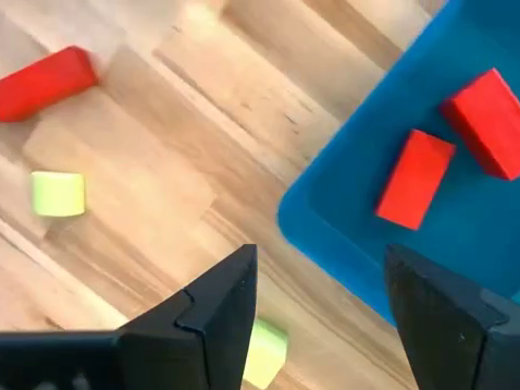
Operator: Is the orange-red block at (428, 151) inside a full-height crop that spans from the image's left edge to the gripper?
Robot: no
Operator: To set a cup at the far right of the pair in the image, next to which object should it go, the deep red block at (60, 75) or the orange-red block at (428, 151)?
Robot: the orange-red block
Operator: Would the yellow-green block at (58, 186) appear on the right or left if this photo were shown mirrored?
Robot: right
